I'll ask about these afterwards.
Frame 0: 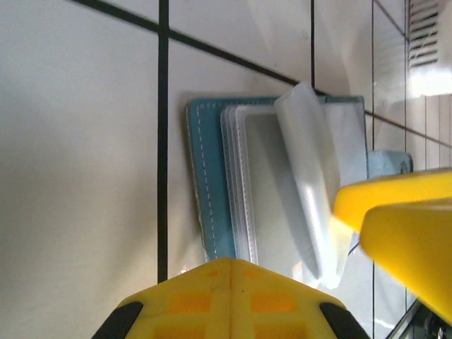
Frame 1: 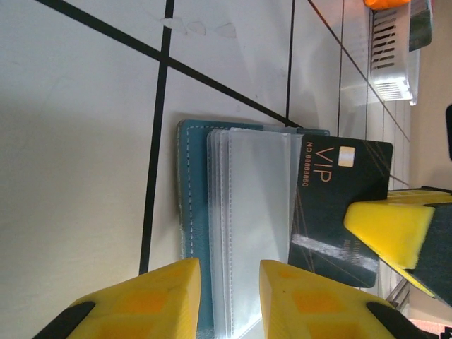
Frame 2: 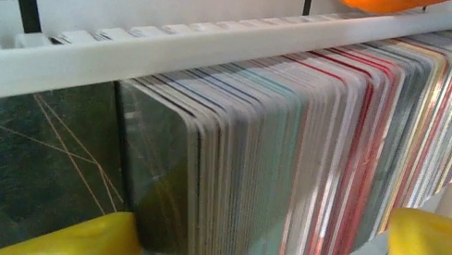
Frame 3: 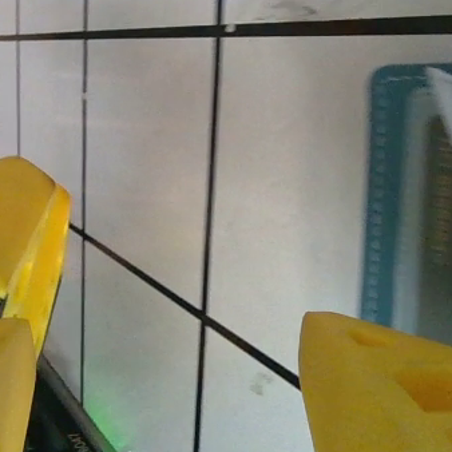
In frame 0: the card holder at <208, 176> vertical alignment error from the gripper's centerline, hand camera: Up by 26 millimetres
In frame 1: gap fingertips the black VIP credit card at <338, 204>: 91 millimetres
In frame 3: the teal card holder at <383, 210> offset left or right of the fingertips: Right by 53 millimetres
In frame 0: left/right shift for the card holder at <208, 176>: Left by 7 millimetres
